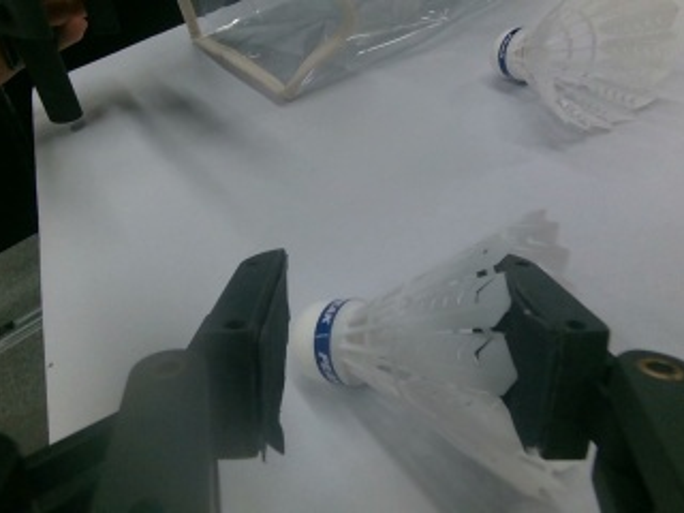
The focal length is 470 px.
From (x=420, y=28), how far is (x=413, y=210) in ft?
0.63

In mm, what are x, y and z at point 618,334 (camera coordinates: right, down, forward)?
(82, 23, 137)

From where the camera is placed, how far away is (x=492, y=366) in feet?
0.27

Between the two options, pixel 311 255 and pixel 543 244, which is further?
pixel 311 255

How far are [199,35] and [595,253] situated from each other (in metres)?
0.40

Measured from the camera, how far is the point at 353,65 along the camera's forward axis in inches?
12.33

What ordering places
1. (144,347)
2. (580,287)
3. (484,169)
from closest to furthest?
(580,287) → (144,347) → (484,169)

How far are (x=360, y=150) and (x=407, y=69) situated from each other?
0.280 ft

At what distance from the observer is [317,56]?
0.29m

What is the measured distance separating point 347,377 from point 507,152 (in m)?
0.13

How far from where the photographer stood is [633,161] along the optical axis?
0.606ft

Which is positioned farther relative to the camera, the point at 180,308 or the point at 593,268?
the point at 180,308

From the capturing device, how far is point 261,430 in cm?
7.8

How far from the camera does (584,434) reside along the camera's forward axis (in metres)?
0.07

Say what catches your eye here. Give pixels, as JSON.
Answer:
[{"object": "white feathered shuttlecock", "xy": [434, 349]}]

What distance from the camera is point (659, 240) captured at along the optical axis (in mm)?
156

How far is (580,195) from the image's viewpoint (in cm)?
17.9

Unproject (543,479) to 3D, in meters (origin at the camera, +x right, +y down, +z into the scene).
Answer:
(0.048, 0.054, 0.111)
